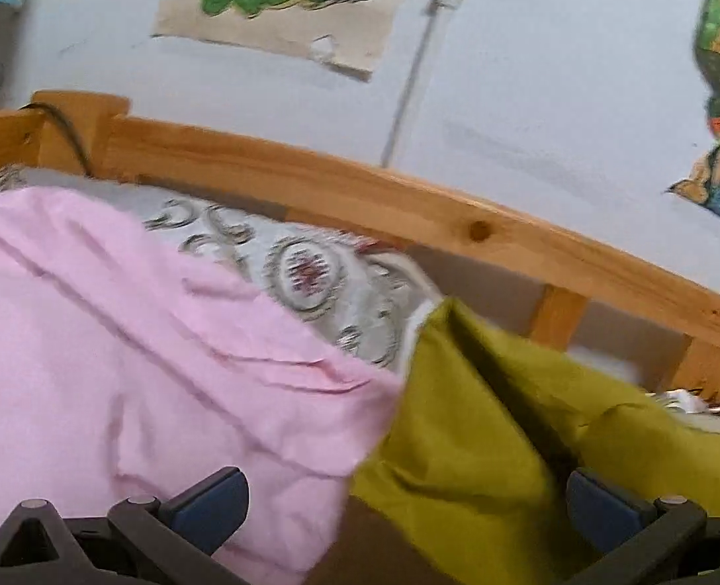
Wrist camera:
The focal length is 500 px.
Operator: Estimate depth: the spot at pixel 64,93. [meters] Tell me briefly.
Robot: Roughly 0.421 m.
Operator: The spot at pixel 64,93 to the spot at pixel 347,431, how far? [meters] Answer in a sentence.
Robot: It comes to 0.442 m.
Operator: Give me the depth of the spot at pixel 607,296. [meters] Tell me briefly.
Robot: Depth: 0.460 m.
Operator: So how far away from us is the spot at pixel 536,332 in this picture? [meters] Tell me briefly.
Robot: Estimated at 0.482 m.
